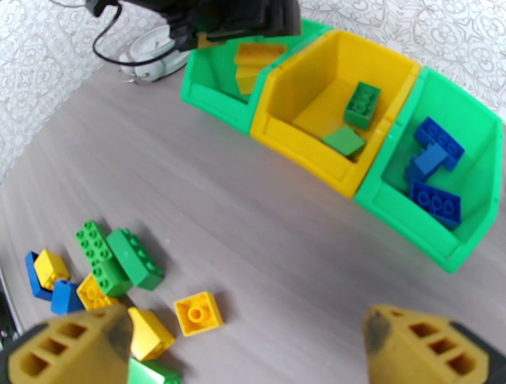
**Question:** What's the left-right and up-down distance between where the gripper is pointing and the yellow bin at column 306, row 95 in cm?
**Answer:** 6.2 centimetres to the right and 5.5 centimetres up

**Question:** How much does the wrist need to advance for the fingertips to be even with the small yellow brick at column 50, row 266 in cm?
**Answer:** 10.8 centimetres

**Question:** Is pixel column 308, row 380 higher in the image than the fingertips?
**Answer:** No

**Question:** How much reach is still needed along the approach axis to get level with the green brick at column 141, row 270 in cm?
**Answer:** 10.3 centimetres

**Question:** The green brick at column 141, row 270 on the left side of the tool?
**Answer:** Yes

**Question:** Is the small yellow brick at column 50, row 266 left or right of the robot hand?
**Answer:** Left

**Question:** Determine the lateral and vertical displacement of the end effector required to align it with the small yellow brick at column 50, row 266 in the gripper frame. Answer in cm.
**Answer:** 23.9 centimetres to the left and 9.6 centimetres down

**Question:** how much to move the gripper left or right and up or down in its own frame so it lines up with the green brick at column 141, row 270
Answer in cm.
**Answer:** 10.1 centimetres to the left and 7.5 centimetres down

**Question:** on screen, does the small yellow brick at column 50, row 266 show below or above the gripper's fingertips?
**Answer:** Above

